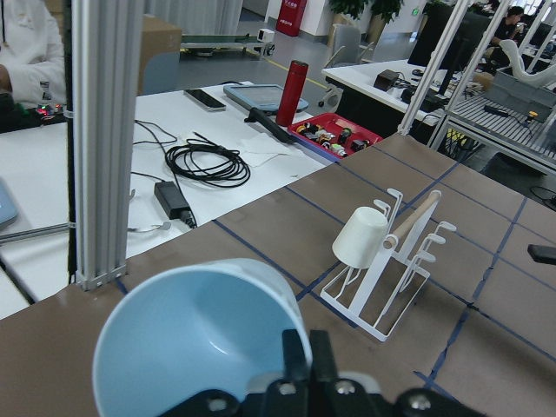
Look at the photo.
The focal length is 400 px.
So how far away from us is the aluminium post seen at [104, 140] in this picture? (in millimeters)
466 mm, roughly.
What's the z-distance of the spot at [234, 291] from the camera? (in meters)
I'd estimate 0.211 m.
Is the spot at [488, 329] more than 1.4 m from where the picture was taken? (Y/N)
N
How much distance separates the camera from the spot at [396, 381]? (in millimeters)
Approximately 599 mm.
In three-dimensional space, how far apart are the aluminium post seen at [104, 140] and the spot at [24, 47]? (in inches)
Straight line: 42.5 in.
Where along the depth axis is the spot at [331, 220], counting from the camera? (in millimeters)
Maybe 904 mm.
